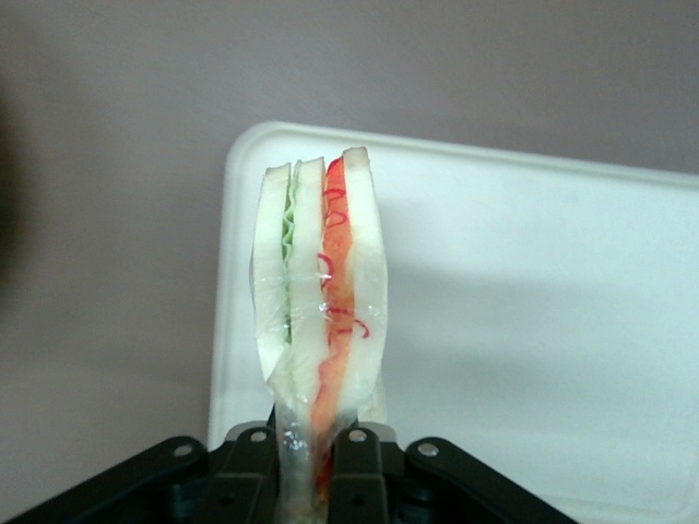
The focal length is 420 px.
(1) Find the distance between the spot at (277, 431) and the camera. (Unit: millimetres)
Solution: About 121 mm.
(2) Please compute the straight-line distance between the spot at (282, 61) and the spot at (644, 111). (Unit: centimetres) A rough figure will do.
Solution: About 24 cm.
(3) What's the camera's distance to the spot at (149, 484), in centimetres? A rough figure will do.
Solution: About 10 cm.
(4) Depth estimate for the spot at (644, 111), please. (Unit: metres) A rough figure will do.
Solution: About 0.28 m.
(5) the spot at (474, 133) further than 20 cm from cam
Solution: Yes.
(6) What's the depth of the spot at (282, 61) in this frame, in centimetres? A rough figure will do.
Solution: About 28 cm.
